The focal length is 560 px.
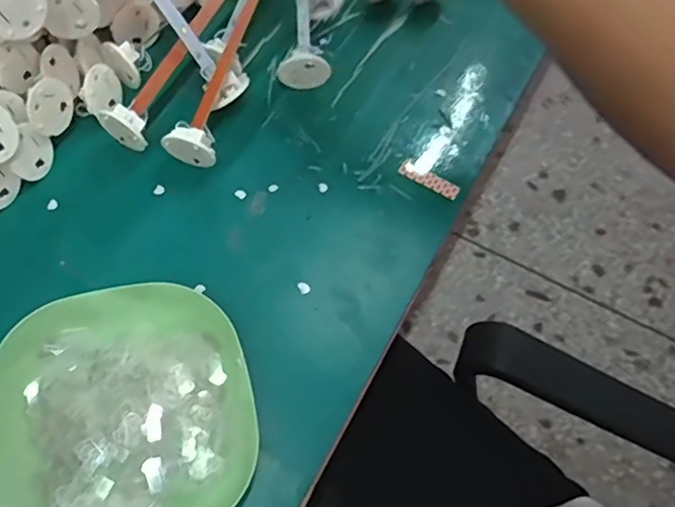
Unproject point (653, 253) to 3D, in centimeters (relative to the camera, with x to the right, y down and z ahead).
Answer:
(68.6, 0.4, 139.5)

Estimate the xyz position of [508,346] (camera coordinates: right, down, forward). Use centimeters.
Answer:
(15.2, 8.7, 54.7)

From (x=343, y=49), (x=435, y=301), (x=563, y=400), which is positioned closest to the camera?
(x=343, y=49)

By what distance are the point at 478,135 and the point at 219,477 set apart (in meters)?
0.31

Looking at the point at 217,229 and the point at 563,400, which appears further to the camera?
the point at 563,400

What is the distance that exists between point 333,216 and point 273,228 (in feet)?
0.14

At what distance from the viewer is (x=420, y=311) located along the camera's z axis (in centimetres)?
121.2

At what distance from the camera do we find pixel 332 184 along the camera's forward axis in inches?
16.19

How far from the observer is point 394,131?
0.44 m

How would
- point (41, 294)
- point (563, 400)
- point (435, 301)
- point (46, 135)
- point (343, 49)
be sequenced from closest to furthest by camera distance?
1. point (41, 294)
2. point (46, 135)
3. point (343, 49)
4. point (563, 400)
5. point (435, 301)

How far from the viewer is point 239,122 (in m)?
0.42

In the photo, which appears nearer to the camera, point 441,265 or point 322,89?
point 322,89

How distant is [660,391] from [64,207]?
1254 millimetres

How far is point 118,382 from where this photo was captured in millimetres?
304

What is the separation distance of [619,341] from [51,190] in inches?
48.15

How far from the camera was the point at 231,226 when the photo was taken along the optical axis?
14.96 inches

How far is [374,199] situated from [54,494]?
280mm

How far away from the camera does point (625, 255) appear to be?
1.40 metres

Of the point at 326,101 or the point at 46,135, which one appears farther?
the point at 326,101

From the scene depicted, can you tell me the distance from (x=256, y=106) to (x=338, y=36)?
0.11 metres

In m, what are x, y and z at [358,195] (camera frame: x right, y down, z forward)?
(0.012, -0.041, 0.412)

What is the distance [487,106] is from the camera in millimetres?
459

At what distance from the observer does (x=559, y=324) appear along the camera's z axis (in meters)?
1.27
